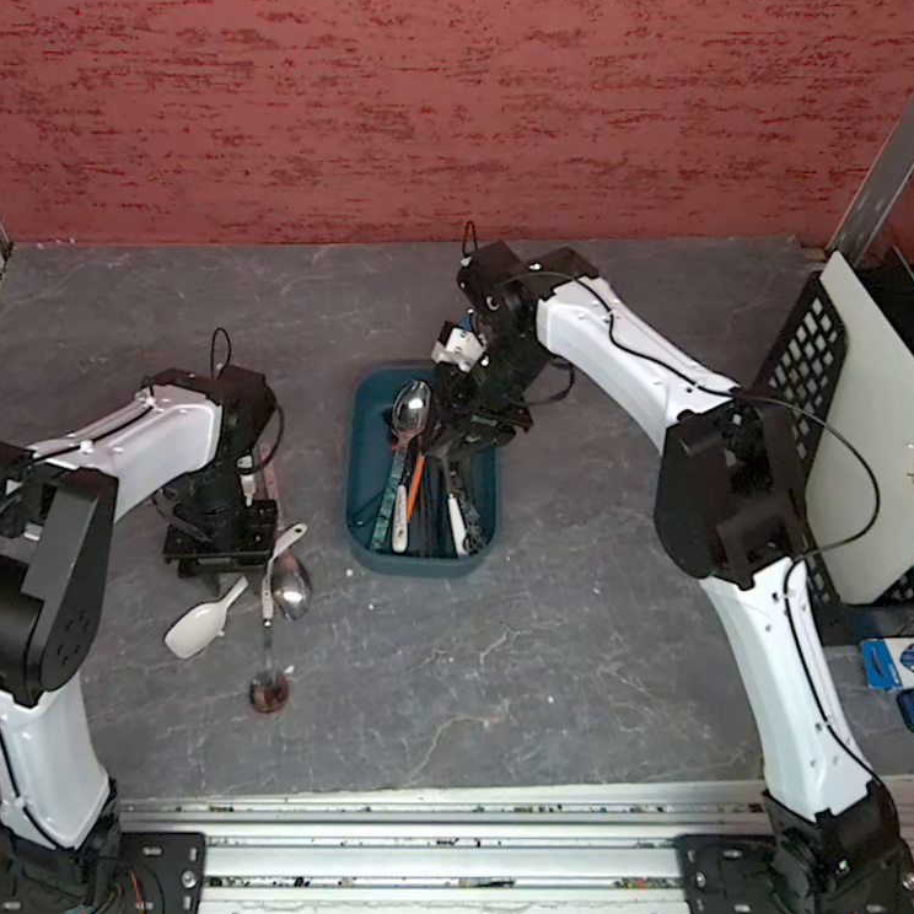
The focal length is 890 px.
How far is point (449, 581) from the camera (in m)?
0.928
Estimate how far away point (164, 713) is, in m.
0.845
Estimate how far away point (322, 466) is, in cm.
101.2
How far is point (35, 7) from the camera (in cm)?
98.9
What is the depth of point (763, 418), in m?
0.625
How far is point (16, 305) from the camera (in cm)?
117.2
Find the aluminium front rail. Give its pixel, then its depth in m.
(269, 883), 0.764 m
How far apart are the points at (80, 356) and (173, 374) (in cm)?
42.9
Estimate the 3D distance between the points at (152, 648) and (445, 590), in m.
0.300
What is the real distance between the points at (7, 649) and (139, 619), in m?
0.424
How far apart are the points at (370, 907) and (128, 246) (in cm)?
85.5
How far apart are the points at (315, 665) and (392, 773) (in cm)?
12.4
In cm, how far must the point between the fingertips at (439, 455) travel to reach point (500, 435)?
8.6
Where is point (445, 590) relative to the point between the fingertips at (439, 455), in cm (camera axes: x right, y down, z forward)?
0.4, 13.6, -3.3
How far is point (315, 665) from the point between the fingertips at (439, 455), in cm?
24.8
